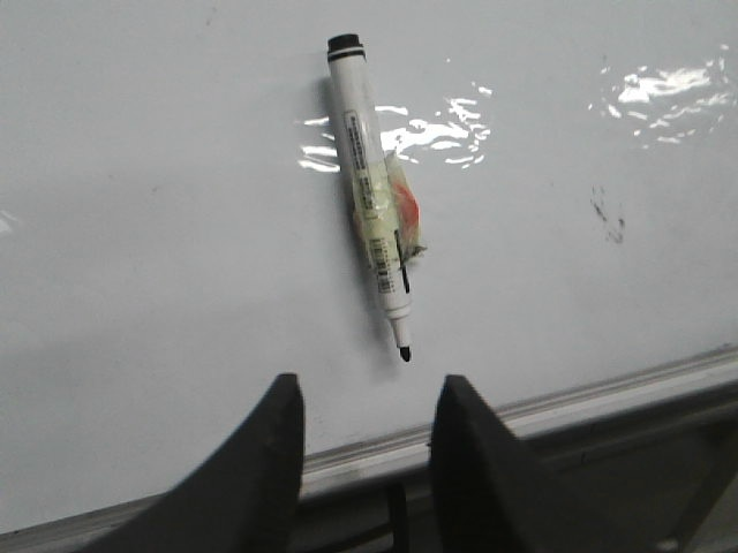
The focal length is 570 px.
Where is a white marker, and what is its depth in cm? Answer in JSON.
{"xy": [358, 126], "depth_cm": 23.0}
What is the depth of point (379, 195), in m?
0.234
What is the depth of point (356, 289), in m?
0.264
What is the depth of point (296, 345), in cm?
26.2
